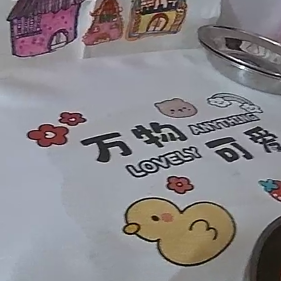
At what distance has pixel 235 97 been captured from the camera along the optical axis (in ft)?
1.342

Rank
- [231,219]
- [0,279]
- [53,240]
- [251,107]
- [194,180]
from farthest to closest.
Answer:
[251,107]
[194,180]
[231,219]
[53,240]
[0,279]

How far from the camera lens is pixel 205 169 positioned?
0.290m

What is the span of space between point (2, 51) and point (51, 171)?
0.176 metres

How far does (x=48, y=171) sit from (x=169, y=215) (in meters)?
0.087

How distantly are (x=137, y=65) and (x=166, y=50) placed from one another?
7.5 centimetres

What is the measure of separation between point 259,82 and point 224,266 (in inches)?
10.61

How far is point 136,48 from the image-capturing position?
18.24 inches

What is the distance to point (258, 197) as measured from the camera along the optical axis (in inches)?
10.66

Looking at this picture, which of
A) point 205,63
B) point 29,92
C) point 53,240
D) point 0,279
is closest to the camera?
point 0,279

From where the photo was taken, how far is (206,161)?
299 mm

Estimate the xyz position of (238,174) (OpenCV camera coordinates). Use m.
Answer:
(0.074, 0.025, 0.291)

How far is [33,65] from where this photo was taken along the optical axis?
1.289ft

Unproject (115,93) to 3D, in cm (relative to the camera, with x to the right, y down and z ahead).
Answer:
(-2.4, -4.5, 36.9)

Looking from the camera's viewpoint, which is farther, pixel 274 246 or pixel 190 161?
pixel 190 161

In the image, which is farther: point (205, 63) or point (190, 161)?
point (205, 63)

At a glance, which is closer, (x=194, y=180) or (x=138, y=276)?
(x=138, y=276)

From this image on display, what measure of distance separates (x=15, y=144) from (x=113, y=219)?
100mm

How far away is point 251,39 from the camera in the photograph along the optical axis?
52.1 centimetres

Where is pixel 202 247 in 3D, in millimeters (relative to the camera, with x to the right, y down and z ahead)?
(36, 63, 223)

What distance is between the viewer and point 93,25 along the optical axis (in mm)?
414

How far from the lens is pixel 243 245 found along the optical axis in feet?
0.750

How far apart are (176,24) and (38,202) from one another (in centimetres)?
32.3
